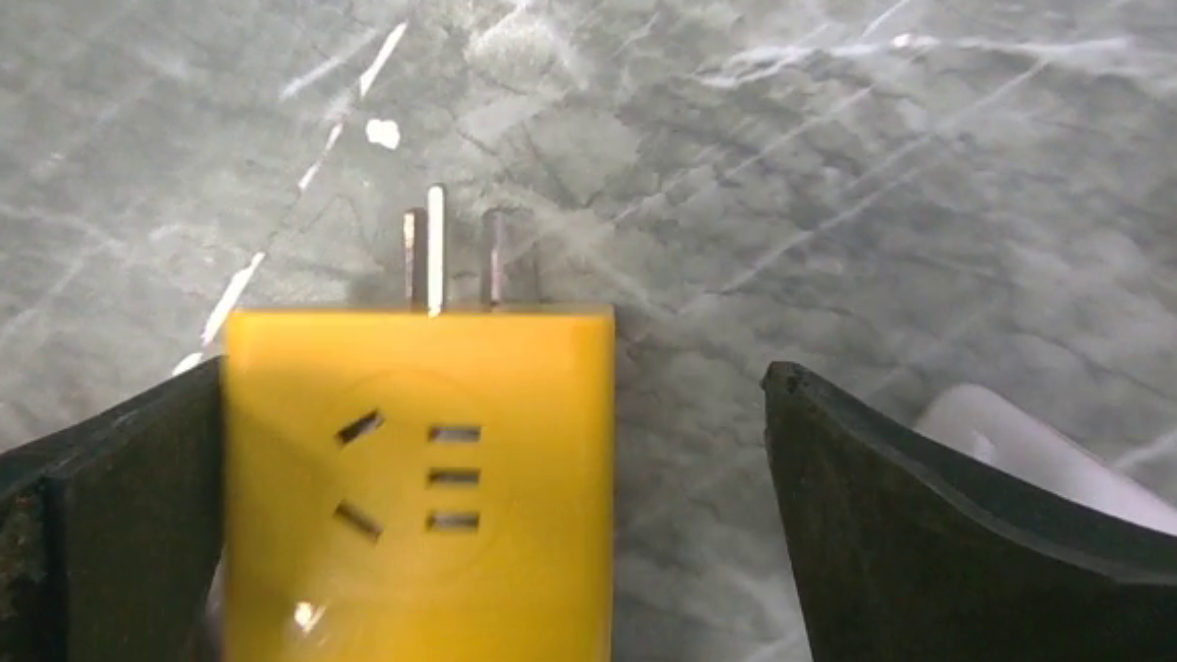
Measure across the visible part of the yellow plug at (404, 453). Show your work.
Physical size ≈ 5.8 cm
Endpoints: (226, 453), (613, 453)
Size in pixels = 613 - 226 = 387 px
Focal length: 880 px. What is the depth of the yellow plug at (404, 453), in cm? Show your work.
Distance = focal length · physical size / size in pixels = 880 · 5.8 / 387 = 13.2 cm
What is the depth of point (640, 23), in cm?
17.6
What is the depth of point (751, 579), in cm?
19.1
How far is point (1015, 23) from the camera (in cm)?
17.0
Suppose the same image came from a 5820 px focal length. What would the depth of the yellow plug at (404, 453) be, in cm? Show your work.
Distance = focal length · physical size / size in pixels = 5820 · 5.8 / 387 = 87.2 cm
